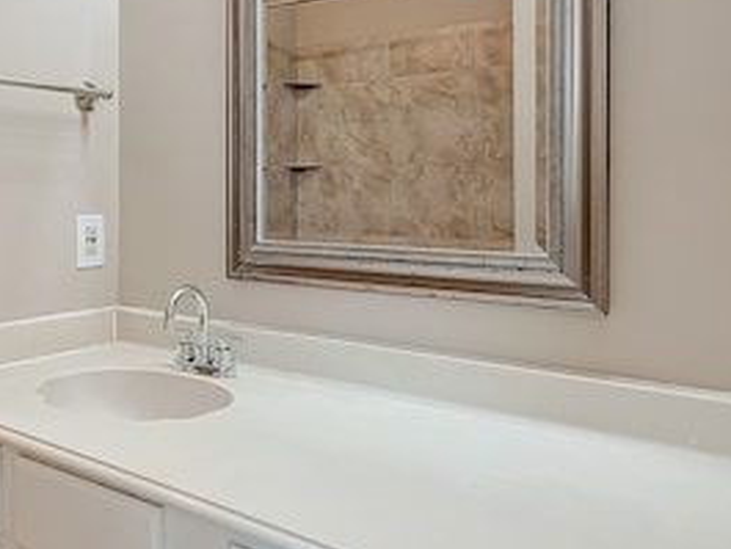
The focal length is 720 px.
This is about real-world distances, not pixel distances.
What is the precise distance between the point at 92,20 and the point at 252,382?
94cm

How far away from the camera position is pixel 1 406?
1235 mm

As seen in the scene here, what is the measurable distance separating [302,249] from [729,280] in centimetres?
74

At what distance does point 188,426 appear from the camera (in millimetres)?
1181

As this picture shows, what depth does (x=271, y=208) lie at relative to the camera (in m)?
1.52

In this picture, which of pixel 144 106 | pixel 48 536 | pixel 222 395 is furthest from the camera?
pixel 144 106

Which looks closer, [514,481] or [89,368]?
[514,481]

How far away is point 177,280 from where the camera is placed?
5.44ft

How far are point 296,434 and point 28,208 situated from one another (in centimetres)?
83

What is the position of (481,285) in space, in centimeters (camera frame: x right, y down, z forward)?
(18, 1, 129)

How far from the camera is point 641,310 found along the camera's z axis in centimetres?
118

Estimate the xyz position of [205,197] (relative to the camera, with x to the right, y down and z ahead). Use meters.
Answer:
(-0.37, -0.18, 1.59)

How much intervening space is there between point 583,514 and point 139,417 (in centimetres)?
92

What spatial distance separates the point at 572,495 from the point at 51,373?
1022 millimetres

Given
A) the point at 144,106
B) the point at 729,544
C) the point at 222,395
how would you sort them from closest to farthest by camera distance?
the point at 729,544 < the point at 222,395 < the point at 144,106

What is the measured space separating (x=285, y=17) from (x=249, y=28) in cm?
8

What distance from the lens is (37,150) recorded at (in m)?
1.52

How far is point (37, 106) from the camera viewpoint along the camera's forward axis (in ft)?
4.95

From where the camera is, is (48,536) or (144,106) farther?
(144,106)

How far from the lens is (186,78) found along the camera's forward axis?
5.23 feet

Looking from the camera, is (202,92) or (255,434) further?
(202,92)

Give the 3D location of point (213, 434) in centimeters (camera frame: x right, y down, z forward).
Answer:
(-25, 25, 115)

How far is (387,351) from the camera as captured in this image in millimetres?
1382
